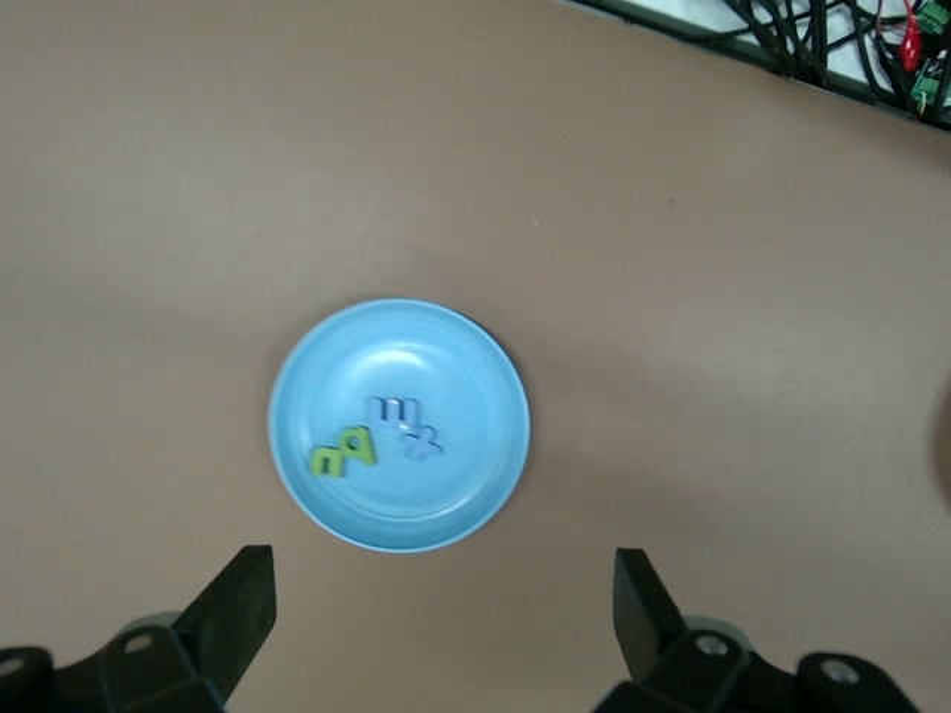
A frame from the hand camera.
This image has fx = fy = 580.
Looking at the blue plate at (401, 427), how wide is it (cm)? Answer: About 20.1 cm.
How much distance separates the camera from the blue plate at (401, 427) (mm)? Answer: About 461 mm.
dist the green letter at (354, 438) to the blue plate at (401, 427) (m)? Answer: About 0.041 m.
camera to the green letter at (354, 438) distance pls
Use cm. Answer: About 46.5 cm.
